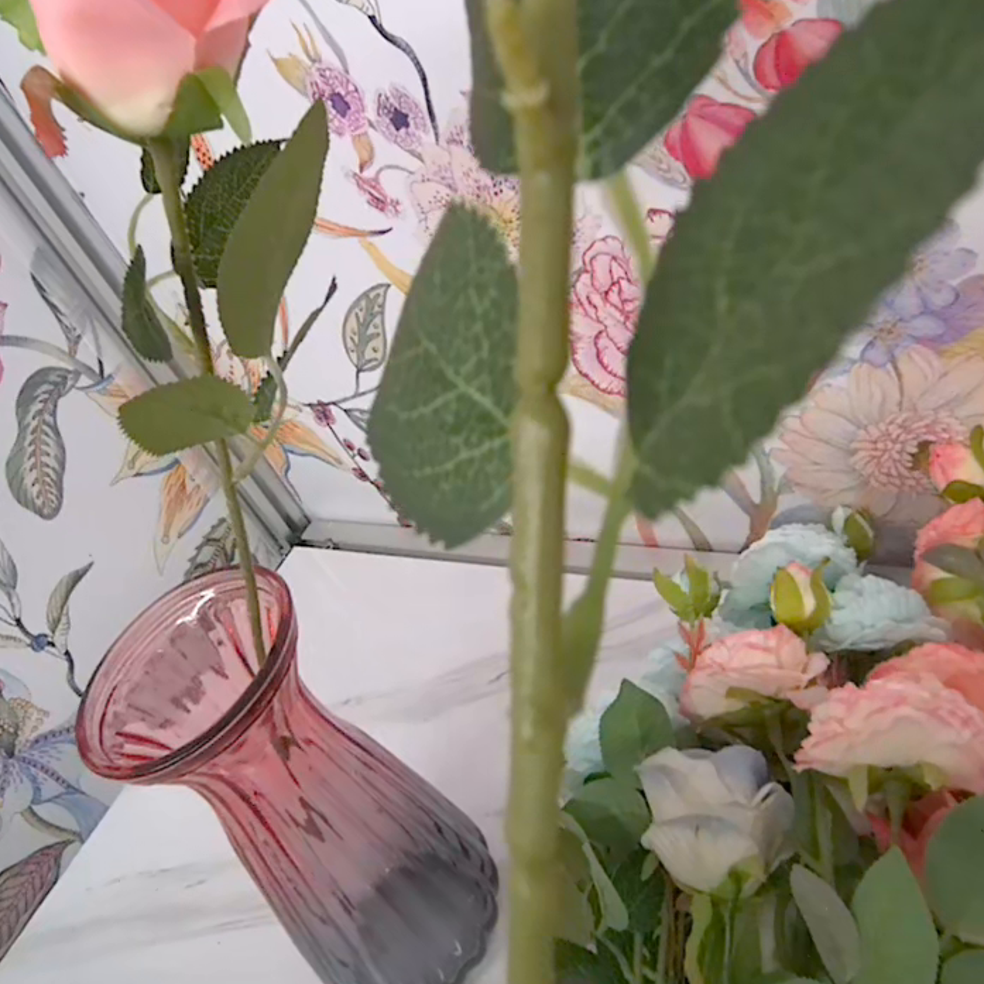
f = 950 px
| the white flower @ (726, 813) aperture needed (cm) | 5 |
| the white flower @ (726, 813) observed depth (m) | 0.37 |
